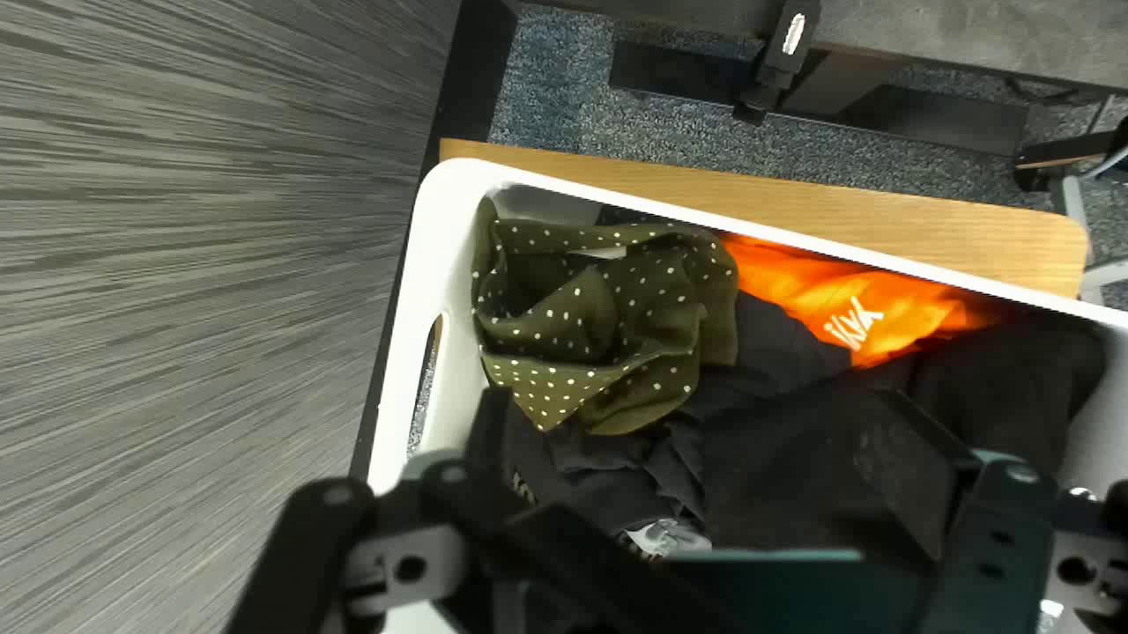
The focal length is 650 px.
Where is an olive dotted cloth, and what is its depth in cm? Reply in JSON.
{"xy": [609, 317], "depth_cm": 40.6}
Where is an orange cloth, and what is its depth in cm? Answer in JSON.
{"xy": [847, 298], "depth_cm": 39.7}
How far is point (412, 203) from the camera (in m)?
0.986
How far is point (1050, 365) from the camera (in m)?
0.337
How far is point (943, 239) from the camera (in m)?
0.431
